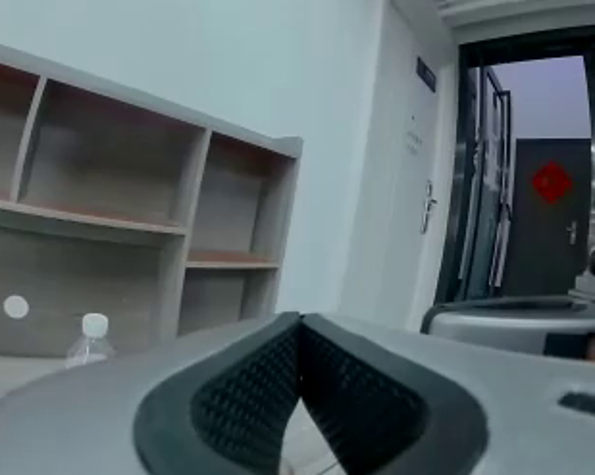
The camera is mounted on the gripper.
### How far is pixel <268, 256> from where the picture was taken? In inches, please.
29.3

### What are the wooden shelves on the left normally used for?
They are normally used for storing or displaying things such as books.

### Q: distance between pixel <212, 22> and pixel <401, 191>? In inches, please.
46.0

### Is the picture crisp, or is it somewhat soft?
The picture is somewhat soft, without much fine detail.

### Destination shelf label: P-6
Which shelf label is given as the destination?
The destination shelf label is P-6.

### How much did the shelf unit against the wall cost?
Can't tell from the photo.

